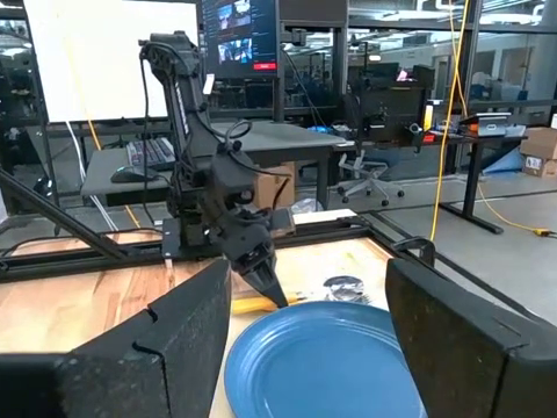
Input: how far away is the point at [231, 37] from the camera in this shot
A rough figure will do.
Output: The depth is 1.3 metres.
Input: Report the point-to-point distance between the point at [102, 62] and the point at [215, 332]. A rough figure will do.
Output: Looks like 3.3 metres.
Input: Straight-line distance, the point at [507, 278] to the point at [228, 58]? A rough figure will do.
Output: approx 2.2 metres
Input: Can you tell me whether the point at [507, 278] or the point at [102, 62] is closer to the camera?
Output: The point at [507, 278] is closest.
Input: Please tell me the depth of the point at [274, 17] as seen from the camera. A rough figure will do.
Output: The point at [274, 17] sits about 1.1 metres away.
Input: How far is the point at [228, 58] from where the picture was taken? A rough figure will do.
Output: Roughly 1.4 metres.
